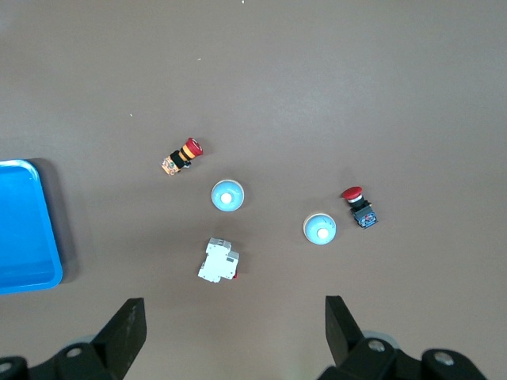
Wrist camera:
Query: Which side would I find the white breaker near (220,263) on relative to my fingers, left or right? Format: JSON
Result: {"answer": "left"}
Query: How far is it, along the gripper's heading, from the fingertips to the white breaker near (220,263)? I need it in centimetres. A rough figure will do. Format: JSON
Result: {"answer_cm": 42}
